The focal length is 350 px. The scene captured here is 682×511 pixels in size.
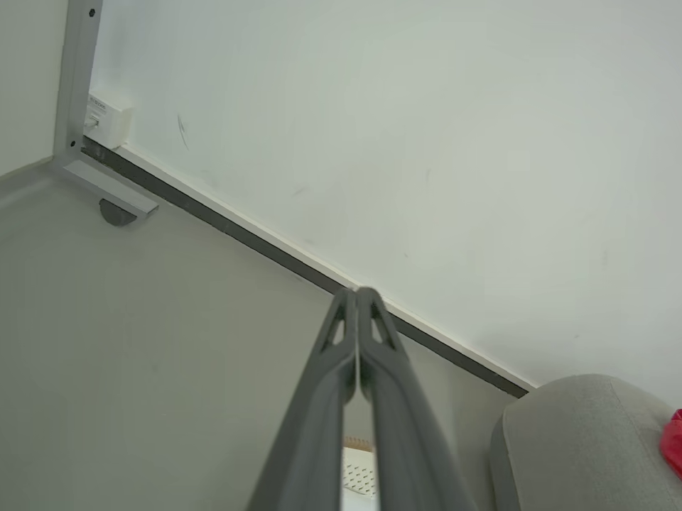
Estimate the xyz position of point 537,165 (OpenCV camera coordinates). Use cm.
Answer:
(37.1, -17.0, 64.4)

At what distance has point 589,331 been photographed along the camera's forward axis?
0.817 m

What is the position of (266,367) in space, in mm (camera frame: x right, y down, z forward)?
(-138, 211, 637)

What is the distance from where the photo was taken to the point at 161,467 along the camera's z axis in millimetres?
445

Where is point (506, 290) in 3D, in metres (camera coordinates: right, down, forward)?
(0.390, 0.083, 0.796)

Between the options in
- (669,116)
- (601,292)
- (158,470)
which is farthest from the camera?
(601,292)

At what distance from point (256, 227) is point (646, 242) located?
2.738ft

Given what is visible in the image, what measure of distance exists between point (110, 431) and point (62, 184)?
1.648 ft

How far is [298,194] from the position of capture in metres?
0.752

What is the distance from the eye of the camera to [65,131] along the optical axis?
581 millimetres

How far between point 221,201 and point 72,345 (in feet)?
1.332

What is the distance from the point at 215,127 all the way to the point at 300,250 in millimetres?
314

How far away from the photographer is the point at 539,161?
0.640m

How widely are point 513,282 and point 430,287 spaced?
188 mm

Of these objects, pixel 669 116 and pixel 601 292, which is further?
pixel 601 292

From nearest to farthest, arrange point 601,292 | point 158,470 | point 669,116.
point 158,470 < point 669,116 < point 601,292

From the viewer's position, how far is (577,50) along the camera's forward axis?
54.4 centimetres

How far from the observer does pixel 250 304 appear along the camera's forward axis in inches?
28.48

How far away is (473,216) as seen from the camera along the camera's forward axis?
0.717 metres

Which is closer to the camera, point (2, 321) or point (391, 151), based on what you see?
point (2, 321)

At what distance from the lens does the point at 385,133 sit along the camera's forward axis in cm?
66.0

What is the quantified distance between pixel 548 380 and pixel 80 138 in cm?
121.4
